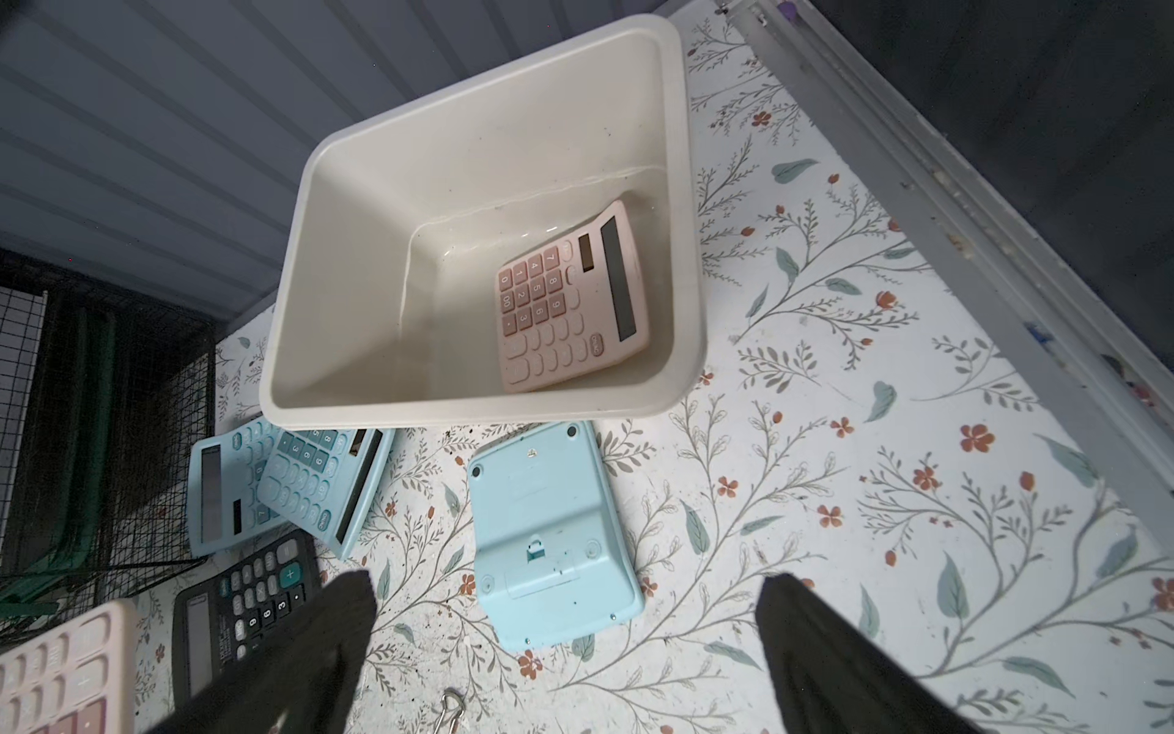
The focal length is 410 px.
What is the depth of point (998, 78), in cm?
27.6
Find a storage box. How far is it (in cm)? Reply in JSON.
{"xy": [442, 187], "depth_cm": 36.0}
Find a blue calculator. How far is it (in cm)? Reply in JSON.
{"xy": [226, 513], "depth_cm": 44.0}
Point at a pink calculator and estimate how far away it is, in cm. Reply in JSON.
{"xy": [572, 307], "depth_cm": 34.5}
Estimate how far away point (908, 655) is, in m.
0.24
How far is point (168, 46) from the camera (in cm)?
32.8
